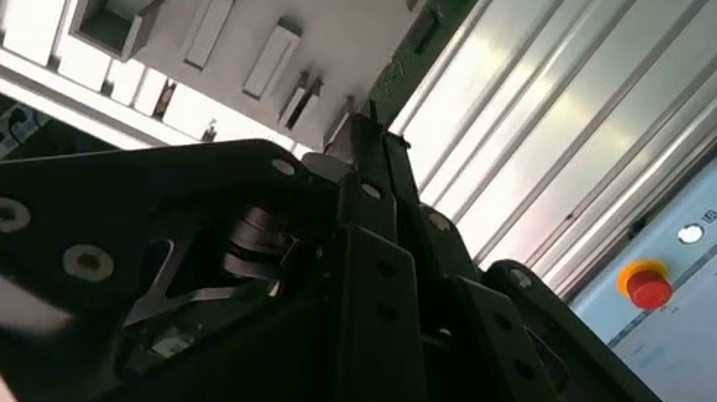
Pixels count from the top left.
The span of the red button @ 648,288 from edge to edge is 27 mm.
Along the camera's viewing axis, the red button @ 648,288 is 423 mm out.
